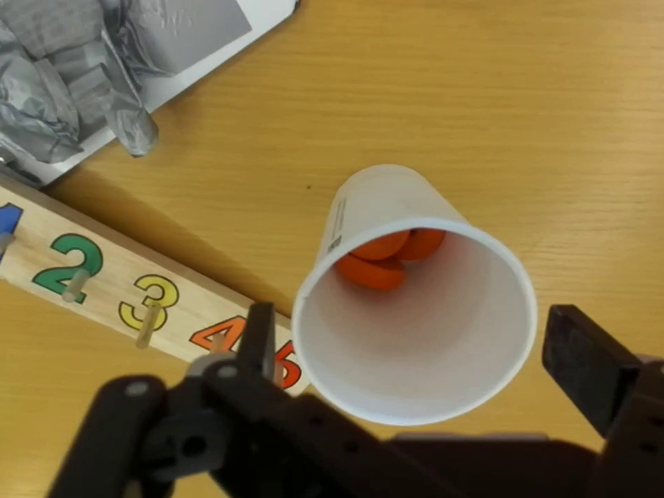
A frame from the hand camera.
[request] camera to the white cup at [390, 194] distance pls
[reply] 20.1 cm.
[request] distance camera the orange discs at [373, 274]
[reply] 26.1 cm.
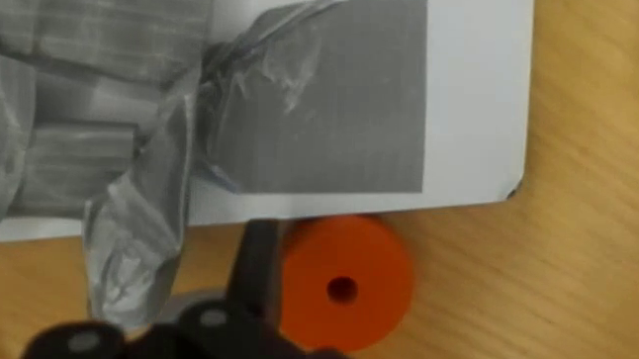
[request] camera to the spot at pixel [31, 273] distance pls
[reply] 17.5 cm.
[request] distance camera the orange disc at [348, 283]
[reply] 17.6 cm.
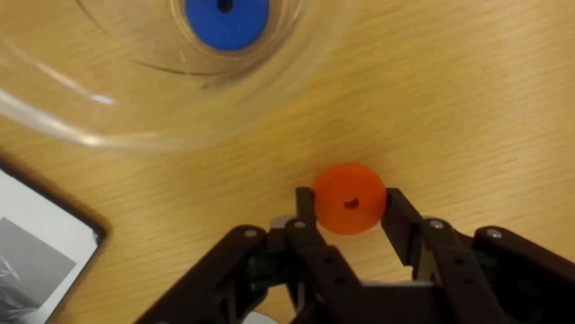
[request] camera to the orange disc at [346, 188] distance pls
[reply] 17.1 cm.
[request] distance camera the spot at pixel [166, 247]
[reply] 20.0 cm.
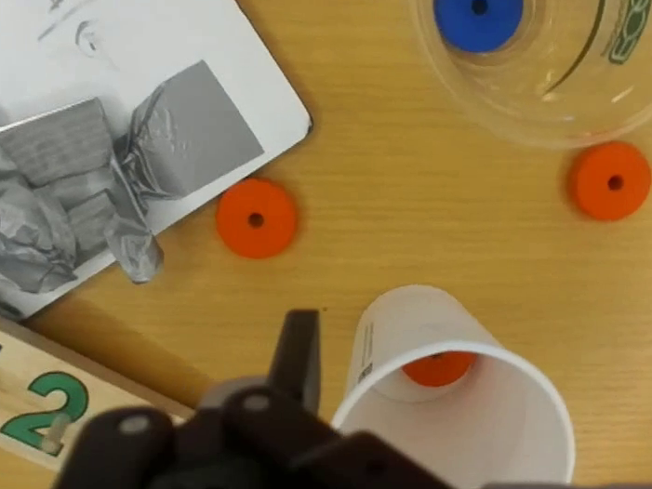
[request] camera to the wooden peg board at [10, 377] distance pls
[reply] 30.9 cm.
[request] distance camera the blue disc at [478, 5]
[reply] 28.6 cm.
